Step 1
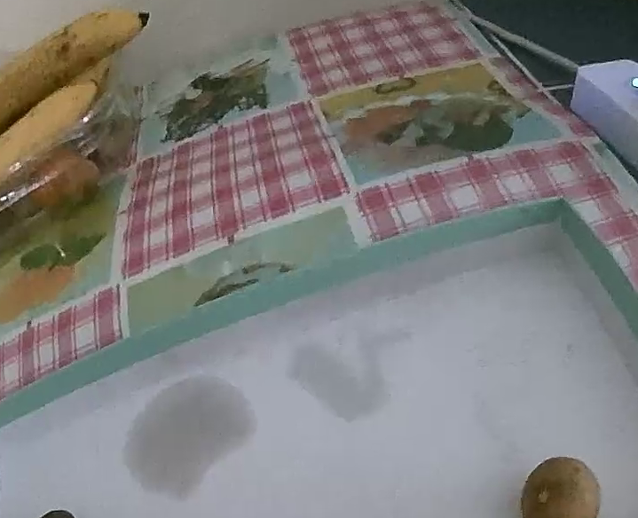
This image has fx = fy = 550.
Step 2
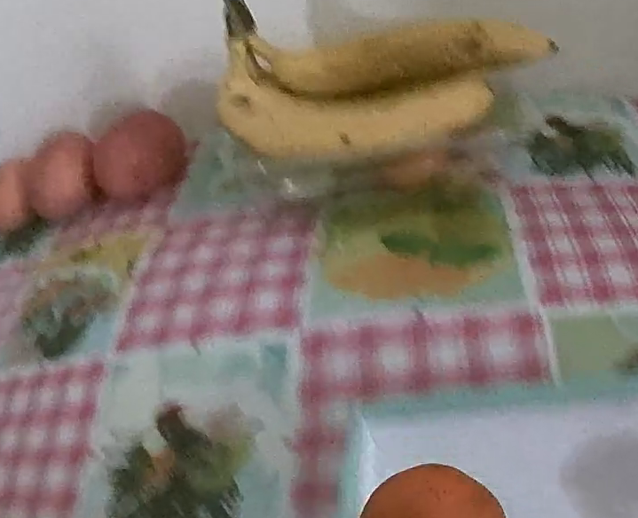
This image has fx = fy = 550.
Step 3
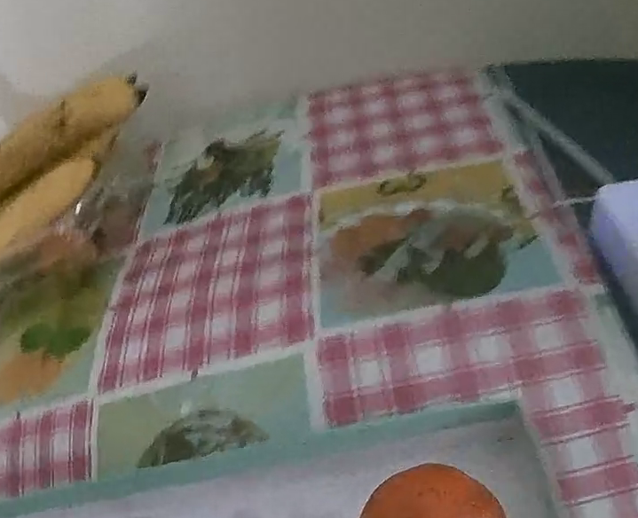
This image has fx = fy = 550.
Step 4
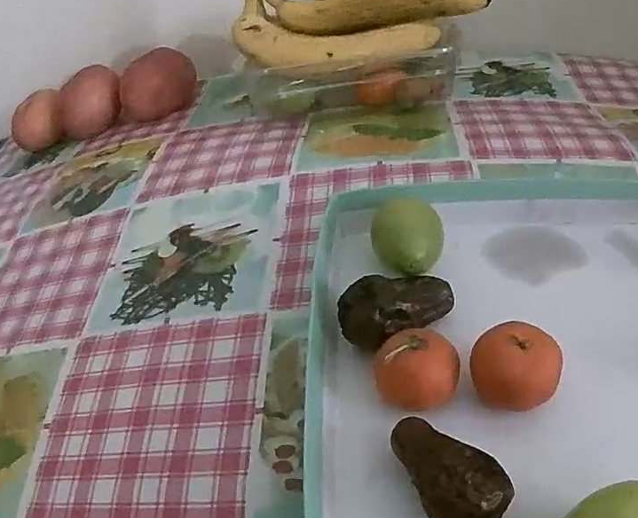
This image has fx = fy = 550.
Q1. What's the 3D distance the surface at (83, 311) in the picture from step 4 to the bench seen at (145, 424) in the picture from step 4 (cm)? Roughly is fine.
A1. 11

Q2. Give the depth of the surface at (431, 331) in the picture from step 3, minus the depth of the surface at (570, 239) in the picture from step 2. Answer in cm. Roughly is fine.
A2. -6

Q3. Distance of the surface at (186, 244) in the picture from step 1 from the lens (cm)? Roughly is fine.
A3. 28

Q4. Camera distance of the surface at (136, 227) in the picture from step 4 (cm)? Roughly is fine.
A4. 39

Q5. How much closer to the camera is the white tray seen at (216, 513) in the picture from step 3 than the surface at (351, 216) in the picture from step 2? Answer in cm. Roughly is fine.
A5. 15

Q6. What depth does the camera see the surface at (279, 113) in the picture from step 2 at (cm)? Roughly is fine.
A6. 33

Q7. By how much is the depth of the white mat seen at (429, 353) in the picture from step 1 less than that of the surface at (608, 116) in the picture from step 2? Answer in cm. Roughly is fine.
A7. 19

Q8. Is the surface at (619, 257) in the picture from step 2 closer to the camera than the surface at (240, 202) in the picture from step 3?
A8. yes

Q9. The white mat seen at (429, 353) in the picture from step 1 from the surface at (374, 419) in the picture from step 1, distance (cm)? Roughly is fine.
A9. 3

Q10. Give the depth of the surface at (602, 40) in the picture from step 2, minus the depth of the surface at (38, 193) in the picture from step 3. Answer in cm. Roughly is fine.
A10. 7

